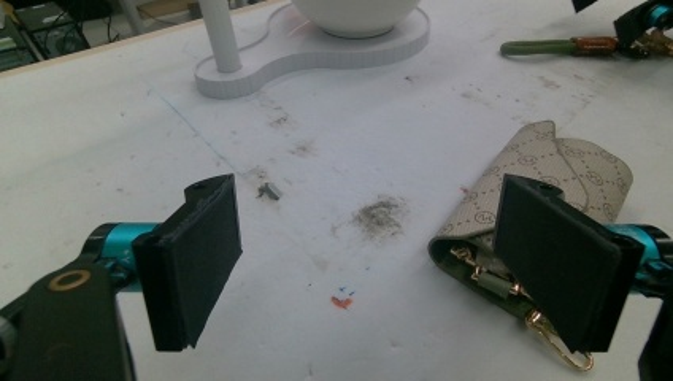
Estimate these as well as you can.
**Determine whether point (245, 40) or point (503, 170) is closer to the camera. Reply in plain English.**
Checking point (245, 40) against point (503, 170), the one with less depth is point (503, 170).

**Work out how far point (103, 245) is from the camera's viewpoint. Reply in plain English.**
The camera sees point (103, 245) at a depth of 3 inches.

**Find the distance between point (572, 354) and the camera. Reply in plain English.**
The distance from the camera to point (572, 354) is 5 inches.

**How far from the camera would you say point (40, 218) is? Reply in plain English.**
In camera coordinates, point (40, 218) has a depth of 8 inches.

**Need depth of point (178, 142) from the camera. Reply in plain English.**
Point (178, 142) appears at a camera distance of 9 inches.

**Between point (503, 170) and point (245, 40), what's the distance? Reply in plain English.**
Point (245, 40) lies at a distance from point (503, 170) of about 12 inches.

